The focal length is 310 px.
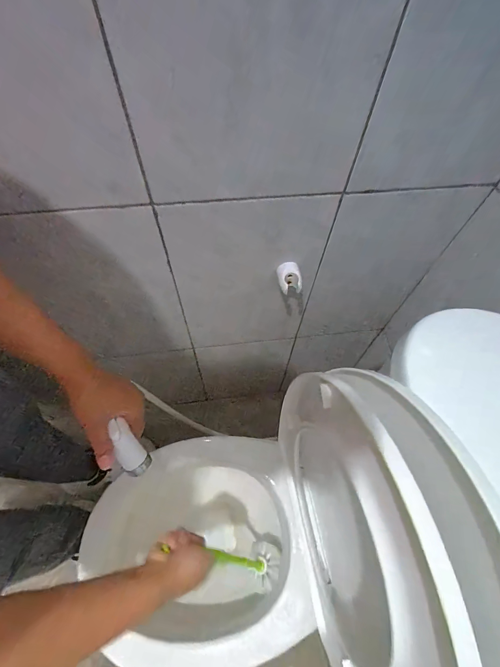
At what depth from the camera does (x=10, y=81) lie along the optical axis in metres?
0.276

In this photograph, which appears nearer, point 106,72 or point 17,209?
point 106,72

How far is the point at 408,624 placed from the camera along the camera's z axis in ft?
0.755

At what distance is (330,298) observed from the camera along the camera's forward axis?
0.669 m

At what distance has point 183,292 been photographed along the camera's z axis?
1.845ft

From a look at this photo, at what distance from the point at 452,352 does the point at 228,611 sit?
1.920 feet

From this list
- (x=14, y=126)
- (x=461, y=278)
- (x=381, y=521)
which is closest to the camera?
(x=381, y=521)

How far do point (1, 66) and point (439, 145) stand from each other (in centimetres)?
44.0

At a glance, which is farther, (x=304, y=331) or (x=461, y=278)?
(x=304, y=331)

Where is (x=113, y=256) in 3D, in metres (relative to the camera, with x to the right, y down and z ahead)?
(-0.195, -0.110, 0.441)

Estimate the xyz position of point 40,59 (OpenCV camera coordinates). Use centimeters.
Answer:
(-17.9, -23.4, 26.4)

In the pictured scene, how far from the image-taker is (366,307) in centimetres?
66.9

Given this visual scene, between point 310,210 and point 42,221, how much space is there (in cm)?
34.0

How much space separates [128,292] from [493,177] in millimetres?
550

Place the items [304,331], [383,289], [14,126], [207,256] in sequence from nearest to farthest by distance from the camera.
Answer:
[14,126]
[207,256]
[383,289]
[304,331]

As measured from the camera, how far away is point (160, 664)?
0.469 metres

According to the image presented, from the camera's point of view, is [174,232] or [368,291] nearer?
[174,232]

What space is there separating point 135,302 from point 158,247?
113 mm

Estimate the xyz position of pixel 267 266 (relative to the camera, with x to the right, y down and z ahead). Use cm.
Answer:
(3.0, -11.5, 53.1)

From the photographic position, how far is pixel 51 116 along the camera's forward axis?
297 millimetres

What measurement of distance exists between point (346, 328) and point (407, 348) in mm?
395

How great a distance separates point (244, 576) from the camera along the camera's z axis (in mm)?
664

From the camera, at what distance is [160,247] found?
45.0 cm
